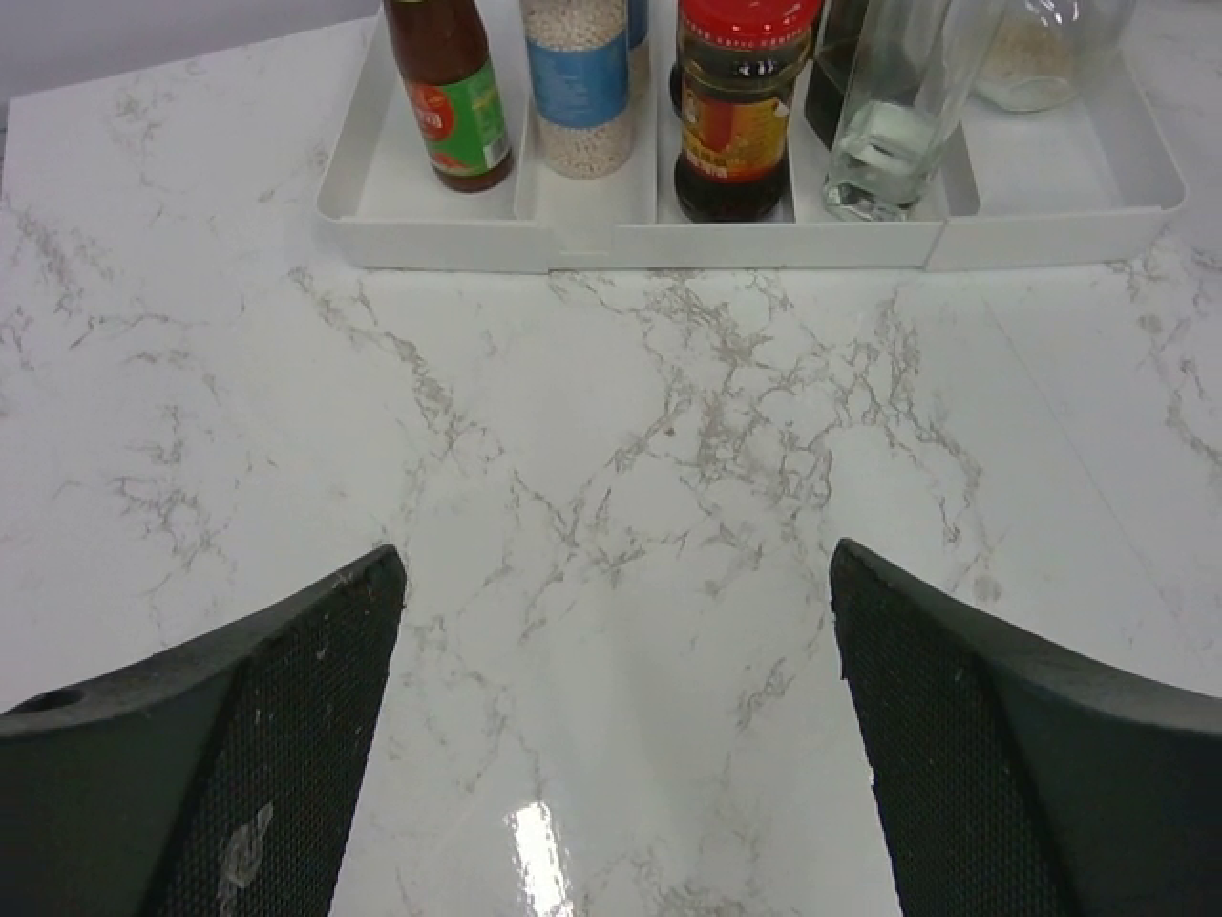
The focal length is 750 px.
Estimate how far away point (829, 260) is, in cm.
43.9
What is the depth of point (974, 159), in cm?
47.2
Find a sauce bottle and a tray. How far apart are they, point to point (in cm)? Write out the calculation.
Sauce bottle: at (440, 39), depth ~ 38.8 cm
Tray: at (1075, 182), depth ~ 46.2 cm
Offset across the image ~ 38.2 cm
Depth offset = 46.2 - 38.8 = 7.4 cm
Total distance = sqrt(offset across the image**2 + depth offset**2) = sqrt(38.2**2 + 7.4**2) = 38.9 cm
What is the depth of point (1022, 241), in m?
0.419
